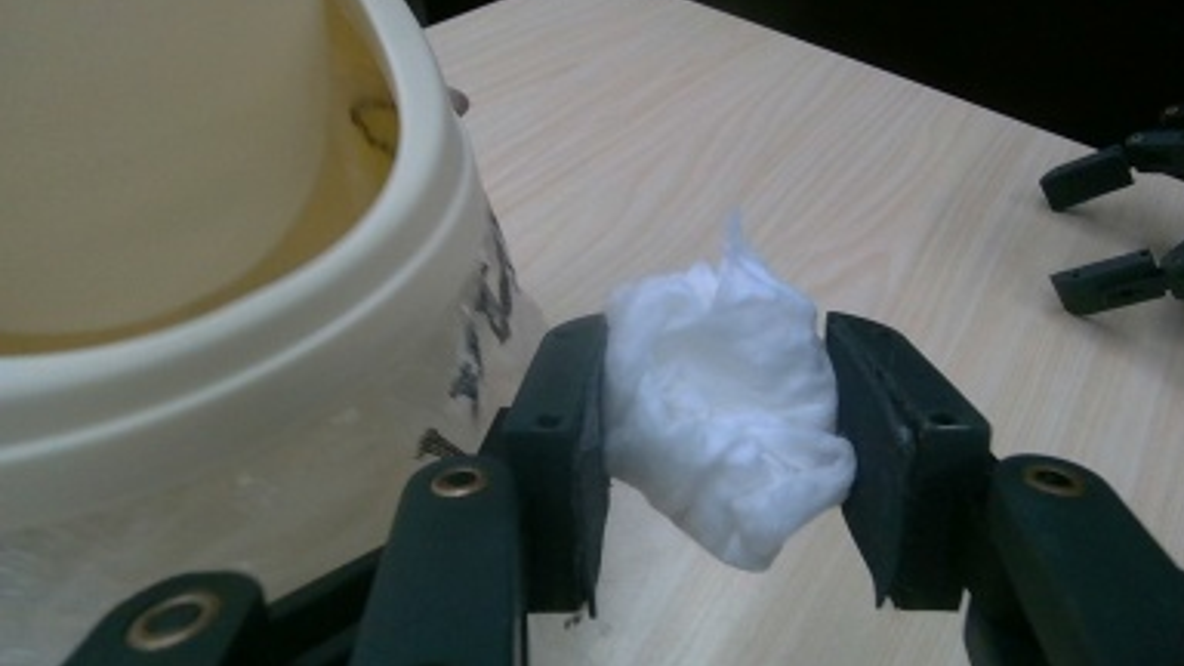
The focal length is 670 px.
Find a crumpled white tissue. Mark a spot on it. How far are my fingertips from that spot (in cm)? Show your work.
Where the fingertips would meet: pixel (710, 371), depth ≈ 11.4 cm
Crumpled white tissue: pixel (723, 405), depth ≈ 9.4 cm
Ahead = object depth - fingertip depth = 9.4 - 11.4 = -2.0 cm
Right of the fingertips ≈ 0.0 cm
Down from the fingertips ≈ 0.4 cm
Distance = sqrt(ahead^2 + right^2 + down^2) = sqrt((-2.0)^2 + 0.0^2 + 0.4^2) = 2.0 cm
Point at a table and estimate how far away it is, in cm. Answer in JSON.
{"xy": [864, 158], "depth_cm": 39.6}
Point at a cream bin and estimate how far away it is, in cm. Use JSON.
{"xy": [232, 343], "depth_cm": 9.6}
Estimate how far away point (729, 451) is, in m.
0.09
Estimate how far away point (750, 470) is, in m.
0.09
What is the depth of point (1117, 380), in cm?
29.0
